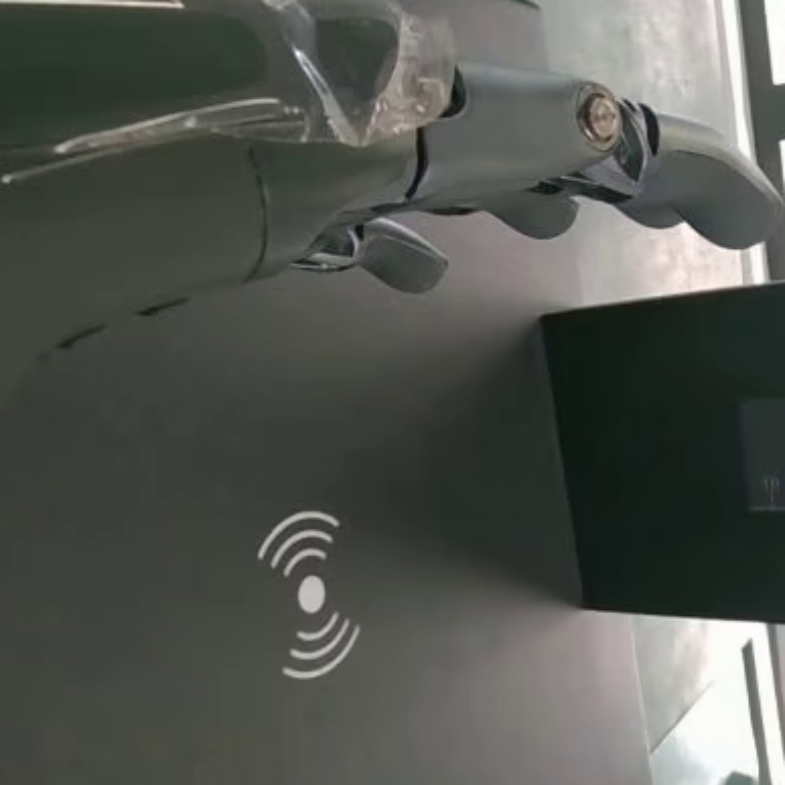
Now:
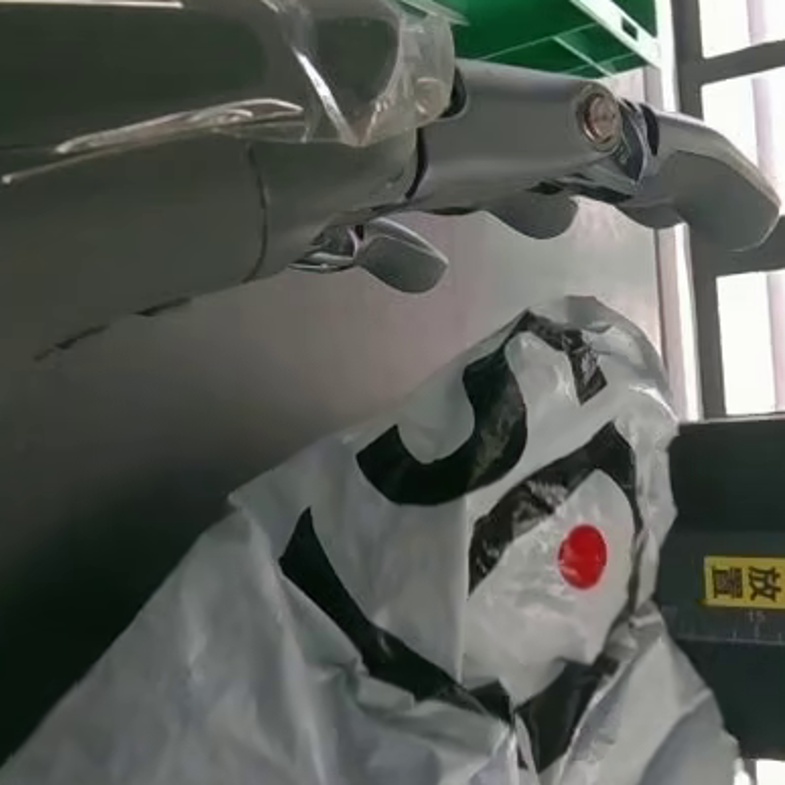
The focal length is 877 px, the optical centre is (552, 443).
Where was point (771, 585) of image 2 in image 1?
out of view
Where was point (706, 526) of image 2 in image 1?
out of view
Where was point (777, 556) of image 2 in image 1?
out of view
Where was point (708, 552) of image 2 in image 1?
out of view
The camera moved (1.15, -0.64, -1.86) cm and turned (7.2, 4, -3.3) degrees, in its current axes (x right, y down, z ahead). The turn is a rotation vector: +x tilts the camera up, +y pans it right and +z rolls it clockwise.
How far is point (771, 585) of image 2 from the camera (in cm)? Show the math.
Same point in image 1: out of view, so can't triangulate
Estimated depth ~ 35.3 cm
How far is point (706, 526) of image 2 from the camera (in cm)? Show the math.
Same point in image 1: out of view, so can't triangulate
Estimated depth ~ 36.6 cm
